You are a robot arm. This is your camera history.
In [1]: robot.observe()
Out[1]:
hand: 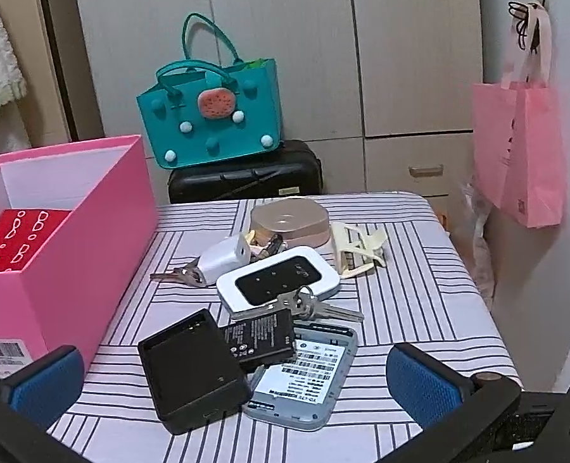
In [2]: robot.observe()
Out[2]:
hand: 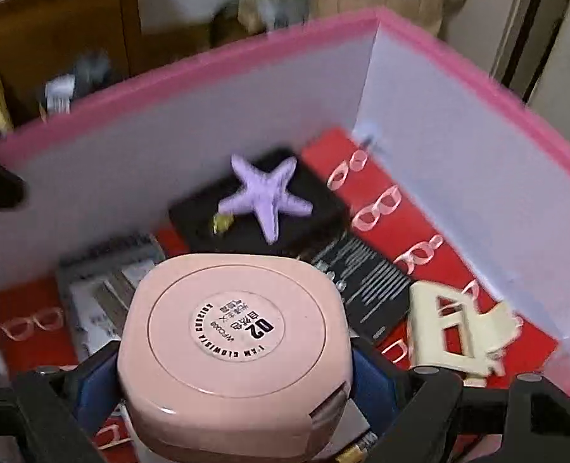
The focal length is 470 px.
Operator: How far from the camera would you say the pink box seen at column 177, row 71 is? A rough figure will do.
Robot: about 21cm
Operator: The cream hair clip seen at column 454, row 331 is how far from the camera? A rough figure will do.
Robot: about 21cm
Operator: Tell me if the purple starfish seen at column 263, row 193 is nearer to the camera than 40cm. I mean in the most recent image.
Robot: yes
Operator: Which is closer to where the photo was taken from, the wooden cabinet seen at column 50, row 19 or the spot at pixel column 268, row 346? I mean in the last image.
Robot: the spot at pixel column 268, row 346
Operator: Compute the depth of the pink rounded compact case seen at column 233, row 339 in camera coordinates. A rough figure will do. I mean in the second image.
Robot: about 13cm
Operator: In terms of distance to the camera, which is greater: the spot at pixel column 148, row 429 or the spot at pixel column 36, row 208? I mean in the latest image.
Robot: the spot at pixel column 36, row 208
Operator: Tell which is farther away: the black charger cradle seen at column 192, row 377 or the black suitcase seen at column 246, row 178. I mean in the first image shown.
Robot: the black suitcase
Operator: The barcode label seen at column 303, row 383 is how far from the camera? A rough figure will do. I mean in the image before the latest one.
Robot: about 30cm
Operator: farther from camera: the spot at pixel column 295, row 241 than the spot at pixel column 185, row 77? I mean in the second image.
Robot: yes
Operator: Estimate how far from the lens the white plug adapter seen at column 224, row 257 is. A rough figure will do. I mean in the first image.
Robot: about 43cm
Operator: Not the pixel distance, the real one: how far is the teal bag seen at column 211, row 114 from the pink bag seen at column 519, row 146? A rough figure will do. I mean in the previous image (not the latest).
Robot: about 64cm
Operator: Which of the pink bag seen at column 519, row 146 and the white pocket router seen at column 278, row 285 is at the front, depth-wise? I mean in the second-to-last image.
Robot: the white pocket router
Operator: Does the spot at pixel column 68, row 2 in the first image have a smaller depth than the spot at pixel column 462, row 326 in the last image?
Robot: no
